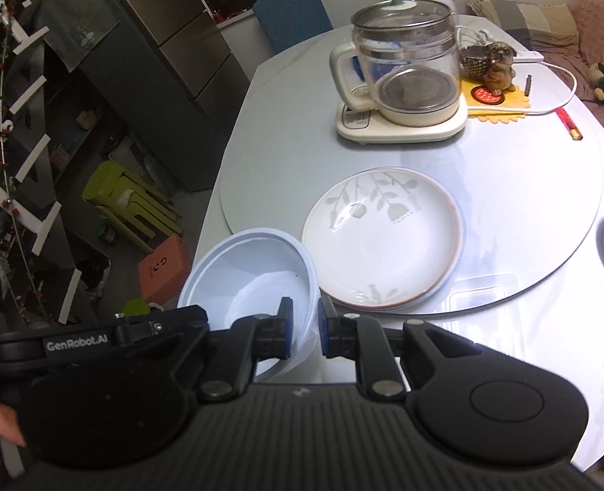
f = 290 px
> ok so the raised turntable disc at (534, 195) and the surface at (102, 83), which one is further away from the camera in this shot
Use a full sentence.
In this photo, of the raised turntable disc at (534, 195) and the surface at (102, 83), the more distant one is the surface at (102, 83).
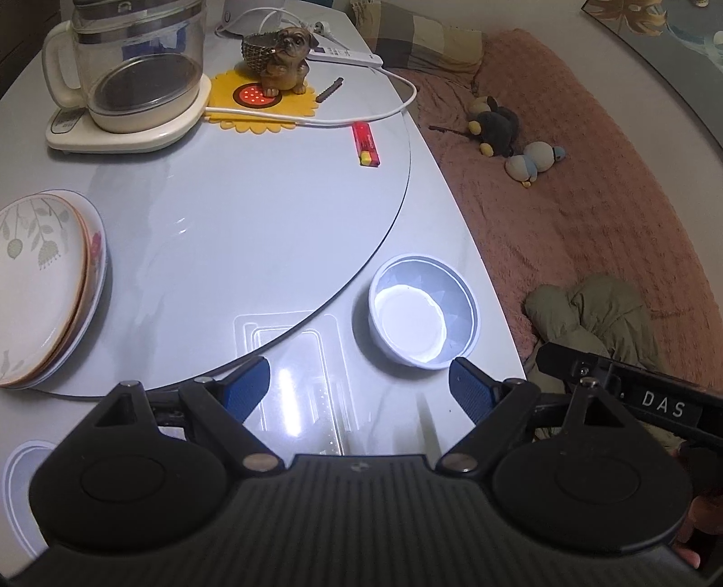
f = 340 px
> ok so the red lighter at (366, 144) and the turntable at (270, 216), which one is further away from the camera in this shot
Use a full sentence.
In this photo, of the red lighter at (366, 144) and the turntable at (270, 216), the more distant one is the red lighter.
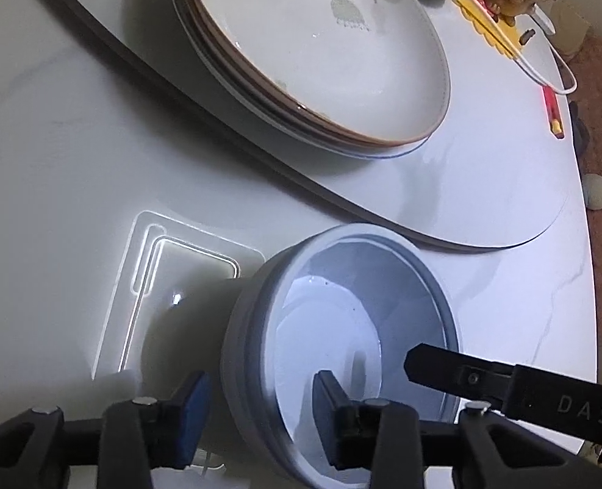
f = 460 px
> ok so the red pencil at (552, 114) and the round turntable at (475, 210), which one is further away from the camera in this shot
Use a full sentence.
In this photo, of the red pencil at (552, 114) and the round turntable at (475, 210), the more distant one is the red pencil.
